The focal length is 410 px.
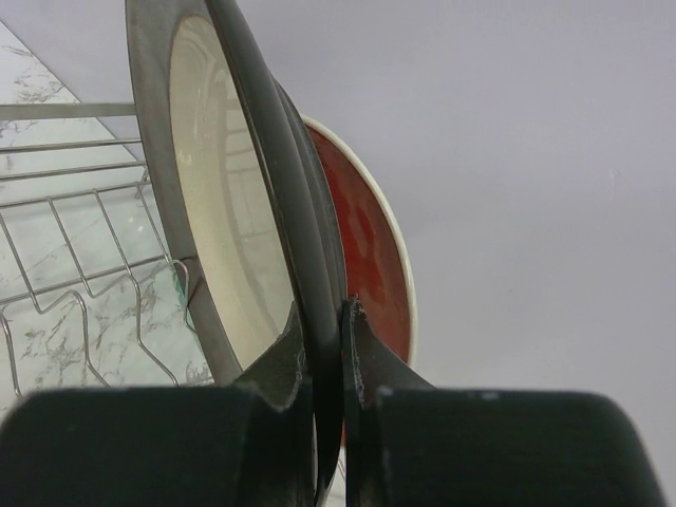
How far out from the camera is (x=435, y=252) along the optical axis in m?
0.27

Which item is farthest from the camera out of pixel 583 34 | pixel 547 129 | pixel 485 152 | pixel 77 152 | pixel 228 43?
pixel 77 152

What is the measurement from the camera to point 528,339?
0.28 m

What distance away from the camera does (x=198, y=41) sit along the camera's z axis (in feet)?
0.55

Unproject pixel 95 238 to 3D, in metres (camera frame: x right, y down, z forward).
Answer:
(-0.188, -0.013, 0.320)

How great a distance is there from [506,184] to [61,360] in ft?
1.01

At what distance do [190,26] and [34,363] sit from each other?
0.805ft

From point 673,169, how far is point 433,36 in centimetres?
11.6

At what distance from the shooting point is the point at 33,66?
1.066 feet

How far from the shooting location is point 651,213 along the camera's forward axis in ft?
0.61

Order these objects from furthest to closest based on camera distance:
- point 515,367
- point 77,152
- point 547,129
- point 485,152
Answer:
point 77,152 > point 515,367 > point 485,152 > point 547,129

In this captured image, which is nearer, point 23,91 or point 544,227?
point 544,227

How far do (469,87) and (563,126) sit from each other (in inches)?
1.76

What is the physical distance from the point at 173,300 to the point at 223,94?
0.728ft

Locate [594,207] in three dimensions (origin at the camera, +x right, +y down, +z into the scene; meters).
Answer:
(0.125, -0.023, 0.198)

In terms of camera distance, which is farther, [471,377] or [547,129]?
[471,377]

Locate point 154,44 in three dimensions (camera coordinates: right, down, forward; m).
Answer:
(-0.081, -0.094, 0.183)

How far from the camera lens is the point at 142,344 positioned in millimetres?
316

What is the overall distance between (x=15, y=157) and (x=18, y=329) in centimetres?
12.6

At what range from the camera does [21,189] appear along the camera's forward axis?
11.73 inches

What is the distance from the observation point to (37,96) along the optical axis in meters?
0.32

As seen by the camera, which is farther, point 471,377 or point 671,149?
point 471,377

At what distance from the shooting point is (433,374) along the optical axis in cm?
36.2
